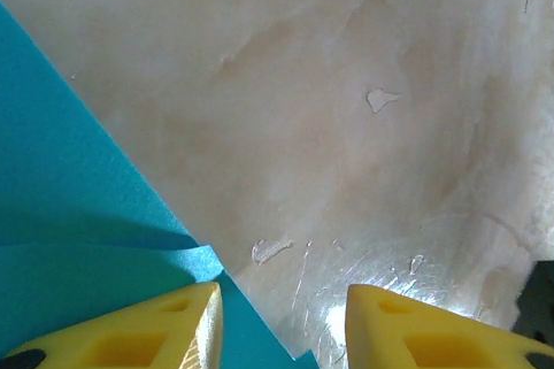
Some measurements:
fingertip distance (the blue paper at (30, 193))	0.05 m
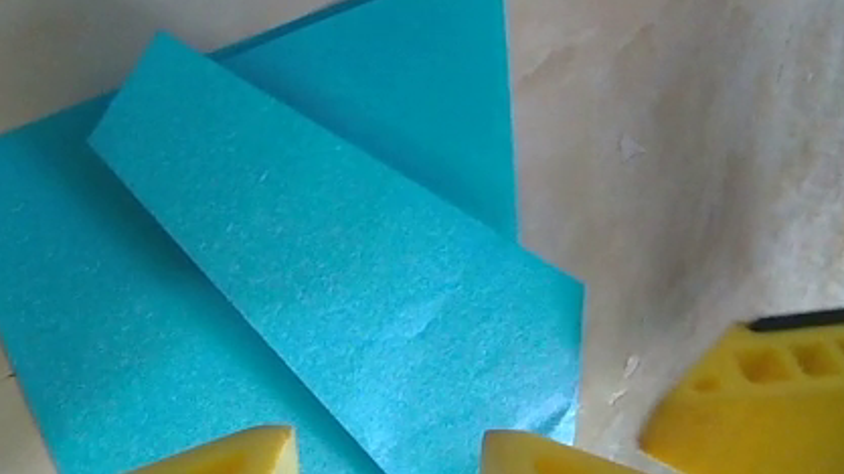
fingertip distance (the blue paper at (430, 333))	0.04 m
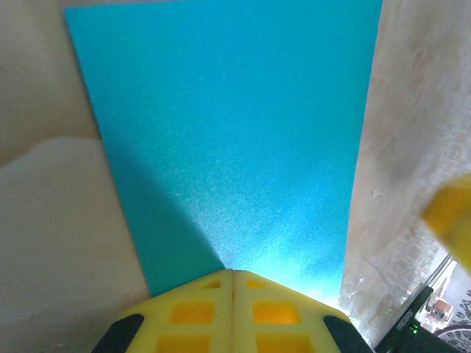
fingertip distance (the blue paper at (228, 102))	0.06 m
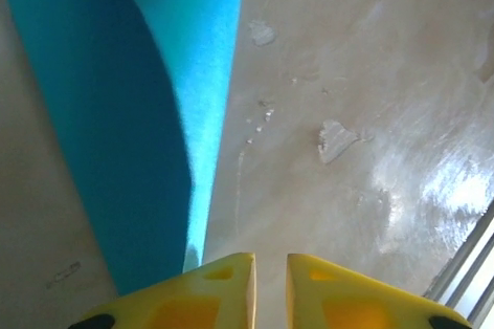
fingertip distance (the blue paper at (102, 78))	0.06 m
